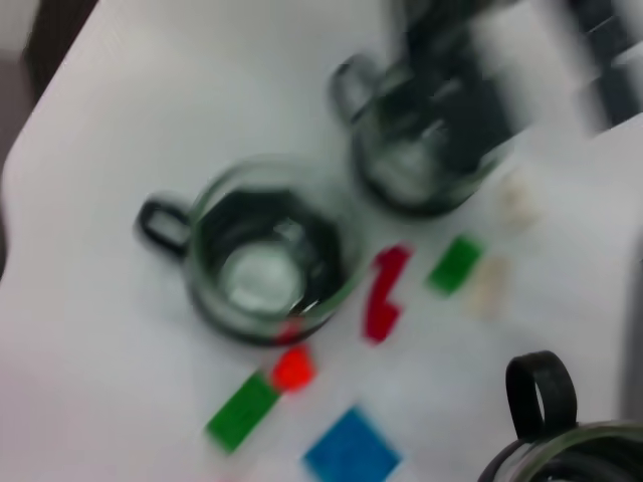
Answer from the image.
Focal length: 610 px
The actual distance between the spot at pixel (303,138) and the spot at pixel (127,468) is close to 19 centimetres.
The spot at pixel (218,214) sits 28 centimetres from the camera.
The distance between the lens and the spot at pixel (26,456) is 24 centimetres.
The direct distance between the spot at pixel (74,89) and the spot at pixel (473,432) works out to 26 centimetres.
